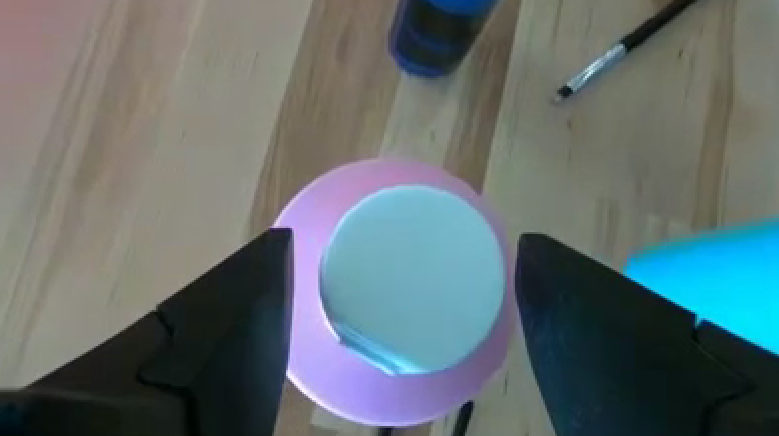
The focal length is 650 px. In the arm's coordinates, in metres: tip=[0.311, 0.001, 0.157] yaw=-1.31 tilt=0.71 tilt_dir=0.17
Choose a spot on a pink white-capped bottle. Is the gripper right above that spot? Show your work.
Pink white-capped bottle: at (399, 281)
Going straight down, the gripper lands at: (410, 272)
Gap right in the image ≈ -0.004 m
Gap up in the image ≈ -0.004 m
Image right, in the arm's axes = (cos(yaw), sin(yaw)) = (cos(-1.31), sin(-1.31)) = (0.258, -0.966)
Image up, in the arm's axes = (-sin(yaw), cos(yaw)) = (0.966, 0.258)
Move = gap right × image right + gap up × image up = -0.004 × (0.258, -0.966) + (-0.004) × (0.966, 0.258) = (-0.005, 0.003) m
New position = tip + move = (0.311, 0.001) + (-0.005, 0.003) = (0.306, 0.004) m
Distance to move = √((-0.005)² + 0.003²) = 0.006 m
Lined up (within 0.02 m)? 0.006 < 0.02, so yes
